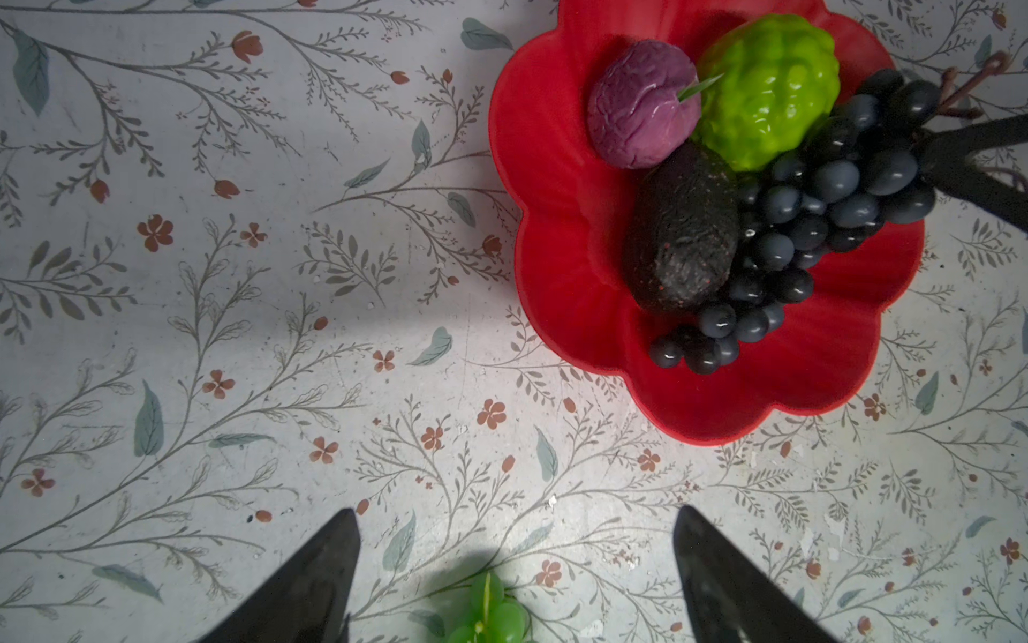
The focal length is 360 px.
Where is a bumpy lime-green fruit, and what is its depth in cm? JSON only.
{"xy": [776, 90], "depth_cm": 17.4}
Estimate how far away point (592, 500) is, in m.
0.22
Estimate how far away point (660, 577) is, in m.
0.23
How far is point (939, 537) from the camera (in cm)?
26.8
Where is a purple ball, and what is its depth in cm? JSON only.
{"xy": [640, 124], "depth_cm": 18.3}
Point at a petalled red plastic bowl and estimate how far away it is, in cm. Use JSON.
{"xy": [804, 369], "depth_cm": 21.1}
